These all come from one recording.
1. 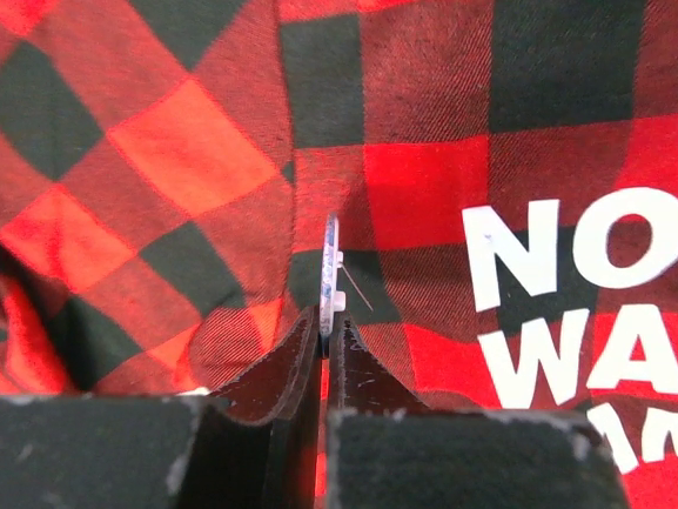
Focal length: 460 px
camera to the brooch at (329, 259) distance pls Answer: About 12.0 cm
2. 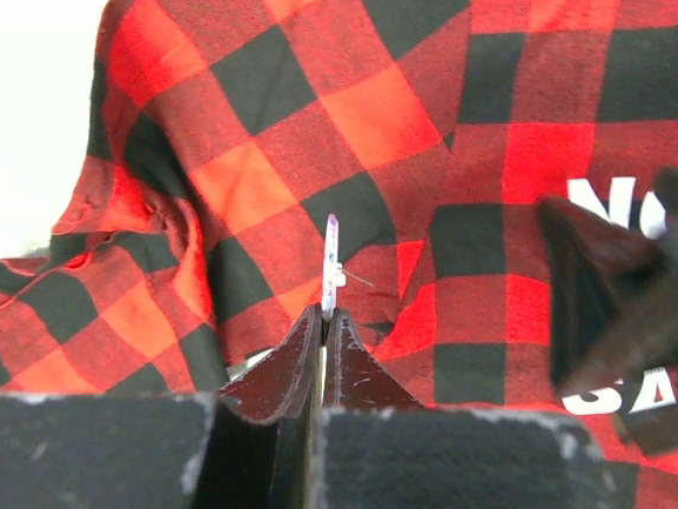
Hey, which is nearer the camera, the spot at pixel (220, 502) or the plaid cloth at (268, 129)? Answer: The spot at pixel (220, 502)
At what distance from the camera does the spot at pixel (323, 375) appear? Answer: About 9.2 cm
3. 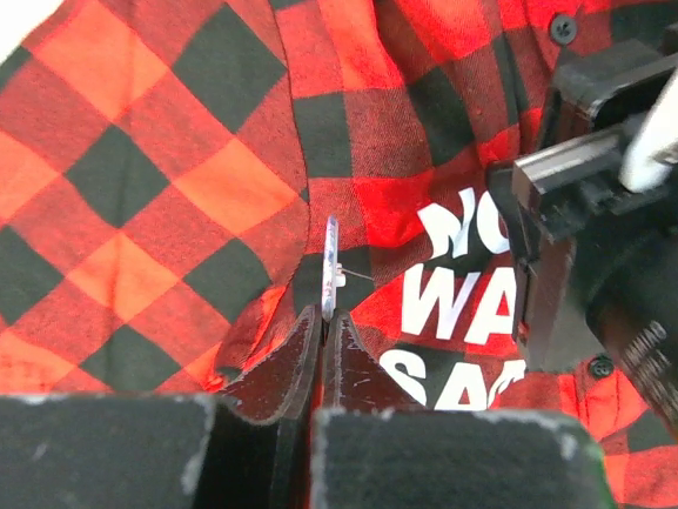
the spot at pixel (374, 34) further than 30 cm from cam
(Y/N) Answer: N
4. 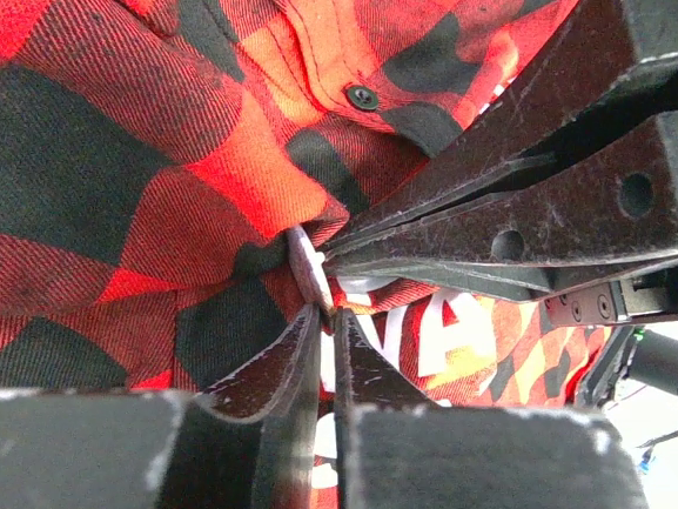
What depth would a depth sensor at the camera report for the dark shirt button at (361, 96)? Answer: About 16.6 cm
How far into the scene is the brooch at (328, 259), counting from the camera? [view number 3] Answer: About 13.3 cm
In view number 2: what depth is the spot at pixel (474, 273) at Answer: About 22.8 cm
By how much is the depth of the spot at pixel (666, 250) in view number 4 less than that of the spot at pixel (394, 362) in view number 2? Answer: 17.2 cm
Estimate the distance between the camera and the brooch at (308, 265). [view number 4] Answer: About 14.2 cm
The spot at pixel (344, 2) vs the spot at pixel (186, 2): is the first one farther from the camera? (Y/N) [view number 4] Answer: Y
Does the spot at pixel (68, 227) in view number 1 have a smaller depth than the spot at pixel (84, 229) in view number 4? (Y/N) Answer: N
